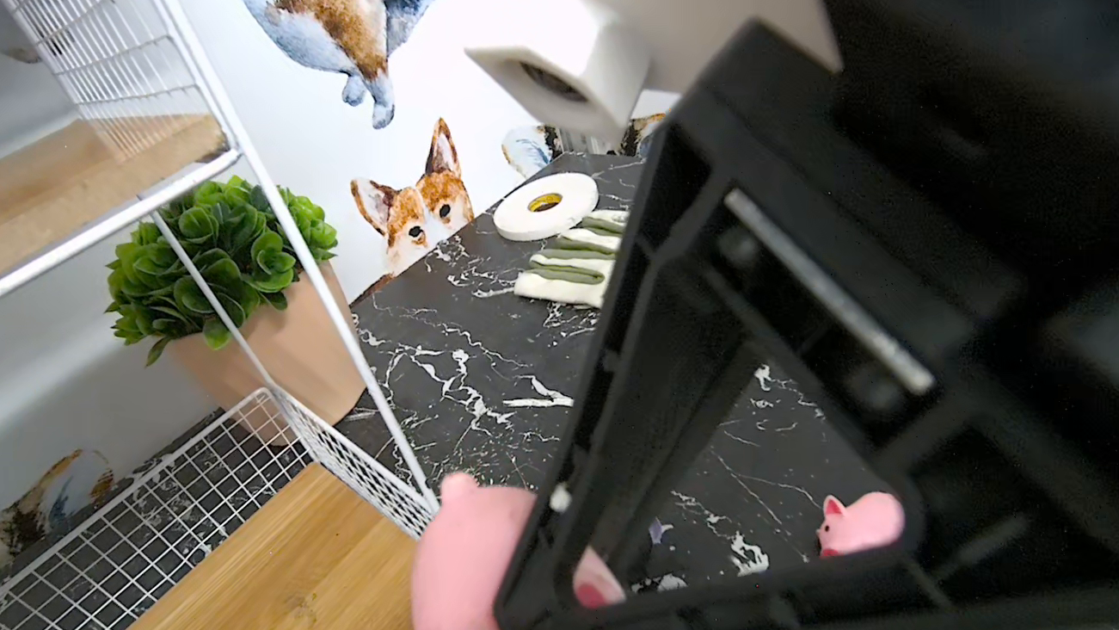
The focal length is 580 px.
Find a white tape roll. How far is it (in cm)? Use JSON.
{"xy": [556, 199], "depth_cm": 65.9}
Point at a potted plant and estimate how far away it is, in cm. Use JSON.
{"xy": [224, 224], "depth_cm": 36.4}
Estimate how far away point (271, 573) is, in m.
0.363
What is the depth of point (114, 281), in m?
0.362
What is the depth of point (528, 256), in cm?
59.4
